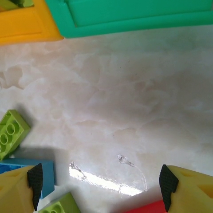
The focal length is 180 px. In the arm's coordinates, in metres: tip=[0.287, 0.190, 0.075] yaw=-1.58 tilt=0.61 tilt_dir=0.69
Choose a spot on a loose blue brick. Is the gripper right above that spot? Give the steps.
Loose blue brick: pixel (46, 175)
Spot straight below the gripper: (130, 148)
Error right in the picture ≈ -0.081 m
Error up in the picture ≈ -0.032 m
Picture right, in the arm's axes = (cos(yaw), sin(yaw)) = (cos(-1.58), sin(-1.58)) = (-0.009, -1.000)
Picture up, in the arm's axes = (-sin(yaw), cos(yaw)) = (1.000, -0.009)
Move = error right × picture right + error up × picture up = -0.081 × (-0.009, -1.000) + (-0.032) × (1.000, -0.009) = (-0.031, 0.081) m
New position = tip + move = (0.287, 0.190) + (-0.031, 0.081) = (0.256, 0.271) m
Distance to move = √((-0.031)² + 0.081²) = 0.087 m
Lined up (within 0.02 m)? 0.087 ≥ 0.02, so no
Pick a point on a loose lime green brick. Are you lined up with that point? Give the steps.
Loose lime green brick: pixel (6, 135)
Spot straight below the gripper: (130, 148)
Error right in the picture ≈ -0.137 m
Error up in the picture ≈ 0.005 m
Picture right, in the arm's axes = (cos(yaw), sin(yaw)) = (cos(-1.58), sin(-1.58)) = (-0.009, -1.000)
Picture up, in the arm's axes = (-sin(yaw), cos(yaw)) = (1.000, -0.009)
Move = error right × picture right + error up × picture up = -0.137 × (-0.009, -1.000) + 0.005 × (1.000, -0.009) = (0.006, 0.137) m
New position = tip + move = (0.287, 0.190) + (0.006, 0.137) = (0.293, 0.327) m
Distance to move = √(0.006² + 0.137²) = 0.137 m
Lined up (within 0.02 m)? 0.137 ≥ 0.02, so no
